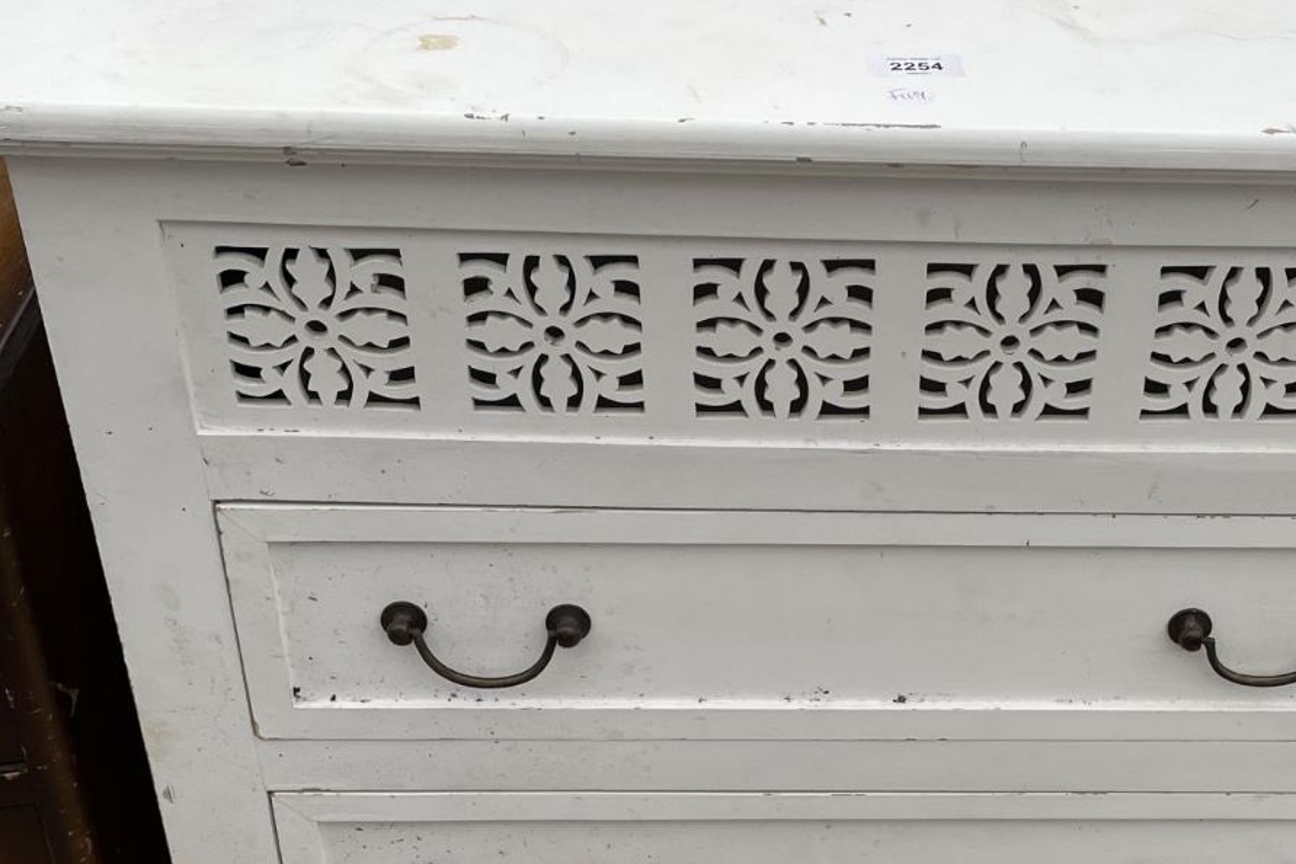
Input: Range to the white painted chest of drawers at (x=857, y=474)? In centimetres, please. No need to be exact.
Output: I'd estimate 128 cm.
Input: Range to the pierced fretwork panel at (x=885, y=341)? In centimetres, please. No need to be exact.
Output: I'd estimate 124 cm.
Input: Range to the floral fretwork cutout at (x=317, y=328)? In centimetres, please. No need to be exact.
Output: I'd estimate 123 cm.
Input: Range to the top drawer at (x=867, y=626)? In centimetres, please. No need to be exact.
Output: I'd estimate 133 cm.
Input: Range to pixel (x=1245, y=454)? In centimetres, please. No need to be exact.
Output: I'd estimate 128 cm.
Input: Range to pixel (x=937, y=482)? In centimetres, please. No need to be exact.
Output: I'd estimate 128 cm.
